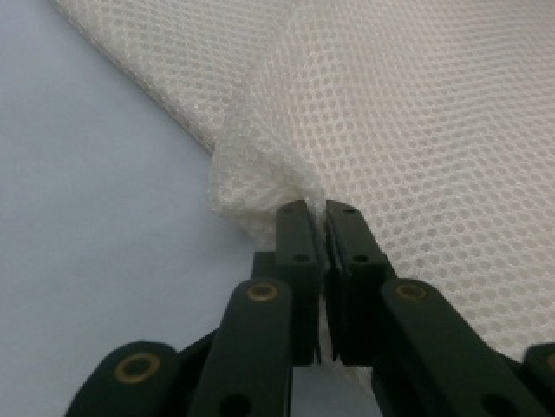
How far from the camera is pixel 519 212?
123 millimetres

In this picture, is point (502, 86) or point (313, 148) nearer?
point (313, 148)

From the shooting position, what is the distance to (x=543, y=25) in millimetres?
183

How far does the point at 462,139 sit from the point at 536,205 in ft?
0.110

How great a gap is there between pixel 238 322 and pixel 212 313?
0.059 m

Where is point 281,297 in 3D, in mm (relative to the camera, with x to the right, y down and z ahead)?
(1, 16, 67)

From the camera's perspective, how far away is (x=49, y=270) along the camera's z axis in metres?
0.114

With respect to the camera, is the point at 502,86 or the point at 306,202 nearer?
the point at 306,202

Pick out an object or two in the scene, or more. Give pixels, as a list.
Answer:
- mesh [474,131]

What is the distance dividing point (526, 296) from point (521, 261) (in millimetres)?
11

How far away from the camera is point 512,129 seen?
0.148 meters

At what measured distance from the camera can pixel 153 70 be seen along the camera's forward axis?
0.121m

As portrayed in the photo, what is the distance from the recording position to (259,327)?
6.1cm

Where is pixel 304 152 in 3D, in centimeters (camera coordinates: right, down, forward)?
(0.8, -1.8, 11.9)

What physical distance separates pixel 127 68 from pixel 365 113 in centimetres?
8.7

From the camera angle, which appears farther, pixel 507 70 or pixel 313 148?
pixel 507 70

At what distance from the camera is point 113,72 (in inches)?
5.43

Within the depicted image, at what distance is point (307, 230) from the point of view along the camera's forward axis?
8.7 cm
